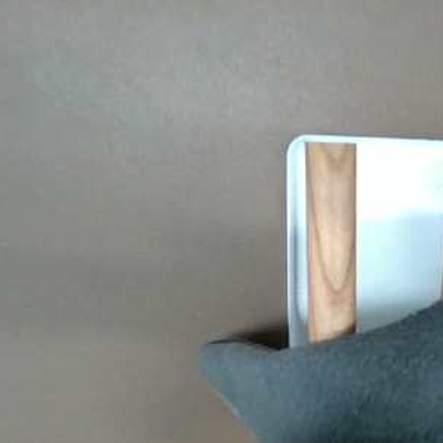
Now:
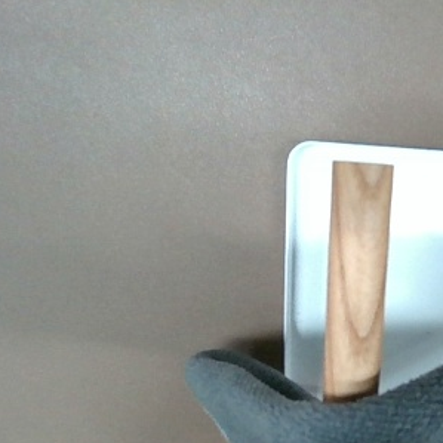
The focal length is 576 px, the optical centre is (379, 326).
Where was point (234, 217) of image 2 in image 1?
[240, 207]
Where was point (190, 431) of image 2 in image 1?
[204, 408]
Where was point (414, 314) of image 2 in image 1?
[406, 291]
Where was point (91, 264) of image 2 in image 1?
[110, 254]
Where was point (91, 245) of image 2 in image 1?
[110, 237]
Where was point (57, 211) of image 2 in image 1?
[78, 206]
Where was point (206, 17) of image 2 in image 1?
[210, 26]
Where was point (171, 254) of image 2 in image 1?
[183, 242]
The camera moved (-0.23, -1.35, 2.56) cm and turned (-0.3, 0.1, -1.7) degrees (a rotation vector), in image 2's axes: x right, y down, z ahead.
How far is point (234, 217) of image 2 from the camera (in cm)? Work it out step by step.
Match in image 1: (240, 207)
Lens distortion: small
Without the rotation = (240, 207) rotated by (0.3, -0.1, 1.7) degrees = (242, 200)
Disparity in y = 200 - 217 = -17 px
Pixels from centre = 200 - 326 = -126 px
Depth = (focal length * move down - pixels from centre * move ahead) / disparity = (576 * (-1.35) - (-126) * 2.56) / (-17) = (-777.6 - (-322.56)) / (-17) = -455.04 / (-17) = 26.8 cm
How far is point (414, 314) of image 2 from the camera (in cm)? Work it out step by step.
Match in image 1: (406, 291)
Lens distortion: small
Without the rotation = (406, 291) rotated by (0.3, -0.1, 1.7) degrees = (406, 289)
Disparity in y = 289 - 314 = -25 px
Pixels from centre = 289 - 326 = -37 px
Depth = (focal length * move down - pixels from centre * move ahead) / disparity = (576 * (-1.35) - (-37) * 2.56) / (-25) = (-777.6 - (-94.72)) / (-25) = -682.88 / (-25) = 27.3 cm
